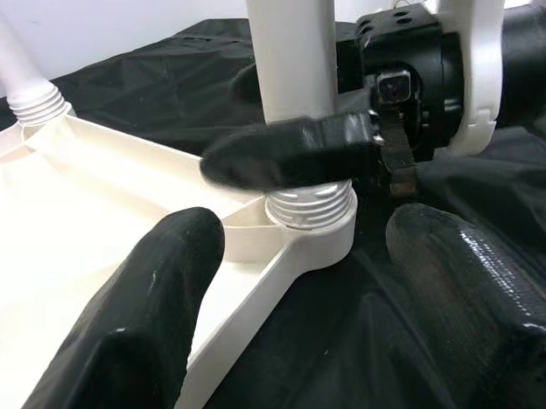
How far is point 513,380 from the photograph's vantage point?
5.6 cm

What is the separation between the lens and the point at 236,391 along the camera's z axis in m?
0.15

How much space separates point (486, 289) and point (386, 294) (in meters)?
0.11

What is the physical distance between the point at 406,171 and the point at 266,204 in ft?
0.25

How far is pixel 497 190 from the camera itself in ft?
0.70

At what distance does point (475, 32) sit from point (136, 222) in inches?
8.12

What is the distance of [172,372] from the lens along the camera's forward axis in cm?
6.5

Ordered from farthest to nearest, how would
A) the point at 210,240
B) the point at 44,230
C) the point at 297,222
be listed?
1. the point at 44,230
2. the point at 297,222
3. the point at 210,240

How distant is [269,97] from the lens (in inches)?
5.31

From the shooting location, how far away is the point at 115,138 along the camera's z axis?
0.28 meters

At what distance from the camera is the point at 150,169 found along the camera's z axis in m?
0.26

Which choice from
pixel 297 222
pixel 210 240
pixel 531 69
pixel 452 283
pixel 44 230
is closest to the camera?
pixel 452 283

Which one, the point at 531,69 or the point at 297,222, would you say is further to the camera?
the point at 297,222

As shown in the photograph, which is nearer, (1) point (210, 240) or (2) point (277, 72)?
(1) point (210, 240)

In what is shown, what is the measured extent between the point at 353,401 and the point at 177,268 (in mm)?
105

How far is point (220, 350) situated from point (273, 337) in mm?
26

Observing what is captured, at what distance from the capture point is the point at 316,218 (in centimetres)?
16.4

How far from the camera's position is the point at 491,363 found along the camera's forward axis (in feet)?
0.19

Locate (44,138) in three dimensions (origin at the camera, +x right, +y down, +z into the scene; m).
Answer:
(-0.202, -0.058, 0.311)

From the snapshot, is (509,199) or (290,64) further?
(509,199)

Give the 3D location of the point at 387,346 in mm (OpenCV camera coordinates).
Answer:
(49, 61, 153)

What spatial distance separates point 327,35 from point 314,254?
101 millimetres

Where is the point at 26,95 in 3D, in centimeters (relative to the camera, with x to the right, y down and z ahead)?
(-22.3, -9.9, 32.0)
